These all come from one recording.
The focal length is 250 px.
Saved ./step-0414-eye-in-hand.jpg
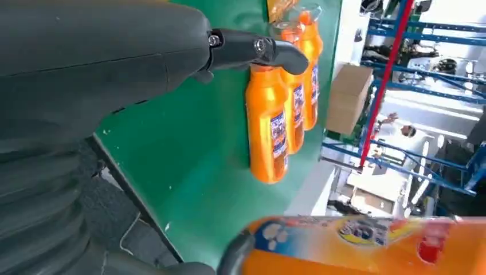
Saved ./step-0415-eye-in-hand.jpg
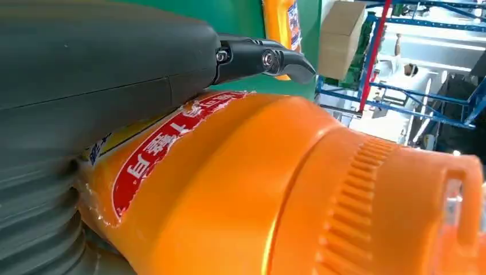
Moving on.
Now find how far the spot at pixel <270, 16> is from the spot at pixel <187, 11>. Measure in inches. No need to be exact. 6
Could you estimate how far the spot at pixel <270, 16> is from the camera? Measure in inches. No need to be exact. 17
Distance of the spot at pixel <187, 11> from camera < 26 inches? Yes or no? yes
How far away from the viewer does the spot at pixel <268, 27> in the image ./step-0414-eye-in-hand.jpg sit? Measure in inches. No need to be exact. 18
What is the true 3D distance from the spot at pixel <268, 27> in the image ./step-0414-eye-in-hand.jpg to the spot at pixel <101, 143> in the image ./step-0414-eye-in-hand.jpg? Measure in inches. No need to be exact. 14
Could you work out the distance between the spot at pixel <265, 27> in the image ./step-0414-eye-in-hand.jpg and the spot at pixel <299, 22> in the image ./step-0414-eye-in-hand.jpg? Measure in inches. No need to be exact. 3
